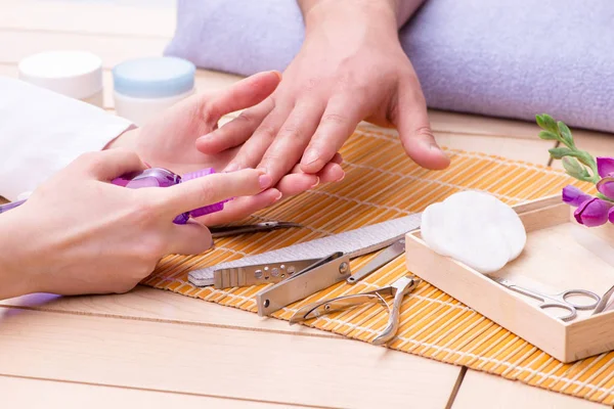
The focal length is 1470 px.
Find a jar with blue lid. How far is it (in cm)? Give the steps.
Location: (150, 86)
Endpoints: (114, 99), (195, 69)
Span in pixels = √((195 − 114)² + (99 − 69)²) = 86 px
Physical span ≈ 6.6 cm
Distance from the camera = focal length × physical span / span in pixels = 1470 × 6.6 / 86 = 112.8 cm
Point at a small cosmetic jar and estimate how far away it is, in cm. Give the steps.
Location: (66, 74)
Endpoints: (19, 62), (101, 83)
Span in pixels = √((101 − 19)² + (83 − 62)²) = 85 px
Physical span ≈ 6.5 cm
Distance from the camera = focal length × physical span / span in pixels = 1470 × 6.5 / 85 = 112.4 cm
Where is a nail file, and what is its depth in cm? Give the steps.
Location: (321, 247)
Endpoints: (188, 278), (420, 221)
Span in pixels = √((420 − 188)² + (278 − 221)²) = 239 px
Physical span ≈ 14.9 cm
Distance from the camera = focal length × physical span / span in pixels = 1470 × 14.9 / 239 = 91.6 cm
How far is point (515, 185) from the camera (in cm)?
101.1
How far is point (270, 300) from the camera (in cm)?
85.6
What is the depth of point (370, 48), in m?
1.05
